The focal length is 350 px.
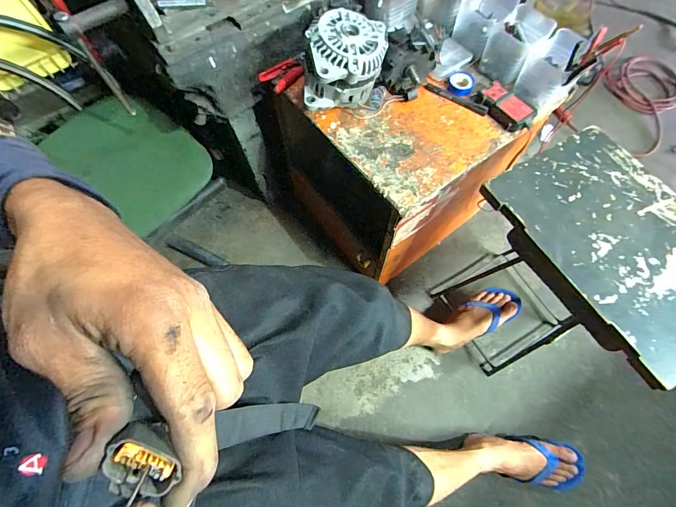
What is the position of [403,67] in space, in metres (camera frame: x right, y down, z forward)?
(0.127, -0.358, 0.673)

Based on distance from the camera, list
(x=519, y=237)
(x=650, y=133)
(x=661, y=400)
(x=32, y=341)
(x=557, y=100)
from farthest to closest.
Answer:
(x=650, y=133)
(x=661, y=400)
(x=557, y=100)
(x=519, y=237)
(x=32, y=341)

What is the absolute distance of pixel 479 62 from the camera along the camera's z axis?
741 millimetres

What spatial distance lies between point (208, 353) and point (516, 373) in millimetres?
1021

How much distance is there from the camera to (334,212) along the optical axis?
1101 mm

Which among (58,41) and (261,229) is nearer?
(58,41)

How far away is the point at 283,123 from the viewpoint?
2.902 ft

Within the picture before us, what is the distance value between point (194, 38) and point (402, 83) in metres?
0.409

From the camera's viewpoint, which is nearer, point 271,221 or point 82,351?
point 82,351

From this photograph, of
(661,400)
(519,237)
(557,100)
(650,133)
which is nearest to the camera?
(519,237)

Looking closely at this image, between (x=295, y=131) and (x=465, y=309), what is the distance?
25.40 inches

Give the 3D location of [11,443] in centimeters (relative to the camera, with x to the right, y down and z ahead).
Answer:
(-20.9, 12.1, 23.1)

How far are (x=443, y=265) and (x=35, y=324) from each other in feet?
3.507

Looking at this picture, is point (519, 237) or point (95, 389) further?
point (519, 237)

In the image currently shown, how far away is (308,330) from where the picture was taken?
1.451 feet

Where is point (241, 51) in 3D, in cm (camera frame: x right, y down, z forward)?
(-19.5, -41.0, 71.5)

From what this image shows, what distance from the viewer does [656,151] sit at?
130.5 cm

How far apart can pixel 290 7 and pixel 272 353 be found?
699mm

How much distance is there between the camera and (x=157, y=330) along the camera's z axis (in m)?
0.149

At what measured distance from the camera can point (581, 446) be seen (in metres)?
0.911

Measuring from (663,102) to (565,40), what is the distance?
1.136 metres

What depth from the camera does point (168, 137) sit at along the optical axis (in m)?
0.901

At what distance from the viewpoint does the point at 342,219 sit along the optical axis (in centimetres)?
110.7
